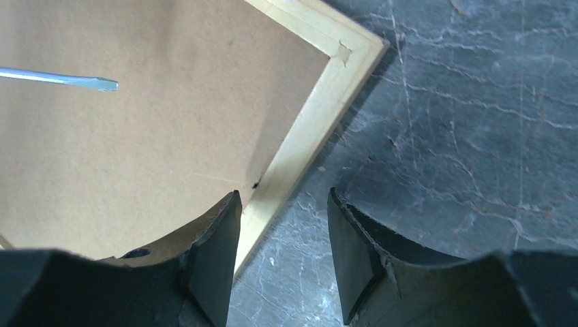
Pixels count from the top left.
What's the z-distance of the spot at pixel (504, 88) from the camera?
10.8 cm.
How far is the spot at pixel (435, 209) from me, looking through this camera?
13.3 cm.
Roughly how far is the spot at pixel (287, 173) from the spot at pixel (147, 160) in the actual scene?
10.3 cm.
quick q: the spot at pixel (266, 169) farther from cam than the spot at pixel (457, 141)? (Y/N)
Y.
